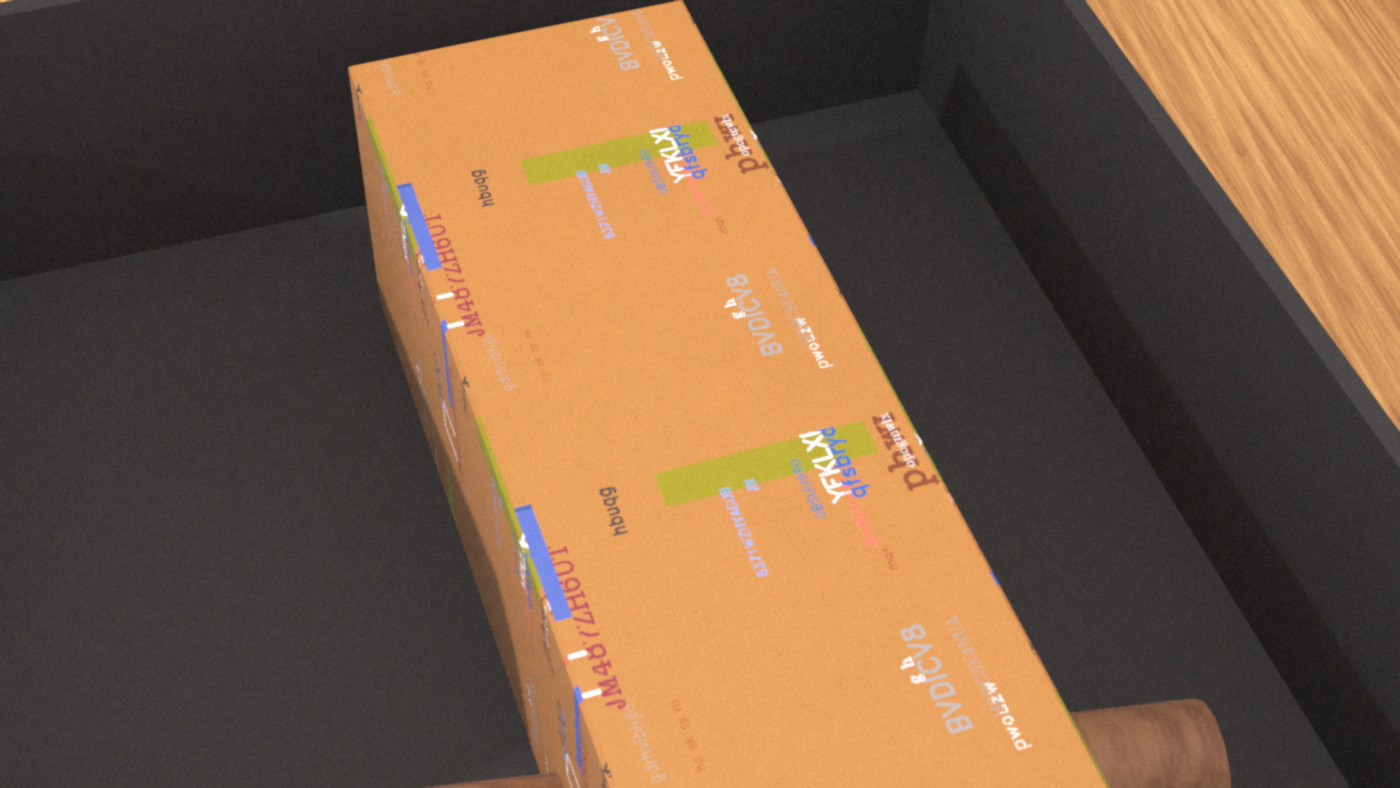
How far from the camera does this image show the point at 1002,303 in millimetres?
470

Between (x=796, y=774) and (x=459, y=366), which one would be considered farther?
(x=459, y=366)

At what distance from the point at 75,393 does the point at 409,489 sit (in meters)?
0.079

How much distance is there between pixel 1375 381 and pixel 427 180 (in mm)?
218

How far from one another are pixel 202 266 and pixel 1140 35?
24.8 centimetres

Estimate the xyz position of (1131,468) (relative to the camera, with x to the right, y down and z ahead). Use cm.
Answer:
(9.2, 1.6, 43.8)

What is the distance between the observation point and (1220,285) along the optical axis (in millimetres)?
392

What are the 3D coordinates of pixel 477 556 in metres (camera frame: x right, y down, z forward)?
(-0.043, 0.032, 0.400)

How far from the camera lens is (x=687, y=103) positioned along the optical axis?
408 millimetres

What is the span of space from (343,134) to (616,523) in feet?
0.549

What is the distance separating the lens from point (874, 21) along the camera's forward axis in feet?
1.630

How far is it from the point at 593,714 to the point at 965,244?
0.668 feet

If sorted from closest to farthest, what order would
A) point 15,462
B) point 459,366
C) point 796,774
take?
1. point 796,774
2. point 459,366
3. point 15,462

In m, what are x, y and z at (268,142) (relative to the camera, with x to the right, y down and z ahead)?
(-0.097, -0.057, 0.463)

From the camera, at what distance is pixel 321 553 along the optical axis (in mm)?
419

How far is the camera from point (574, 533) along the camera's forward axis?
0.337m

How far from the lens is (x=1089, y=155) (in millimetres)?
433

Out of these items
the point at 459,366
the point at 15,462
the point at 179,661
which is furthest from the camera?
the point at 15,462

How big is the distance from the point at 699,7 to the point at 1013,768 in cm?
22.6

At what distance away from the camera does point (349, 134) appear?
0.469 m

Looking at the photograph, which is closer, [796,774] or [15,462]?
[796,774]

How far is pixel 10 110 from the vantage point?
0.434 metres

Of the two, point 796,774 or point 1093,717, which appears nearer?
point 796,774
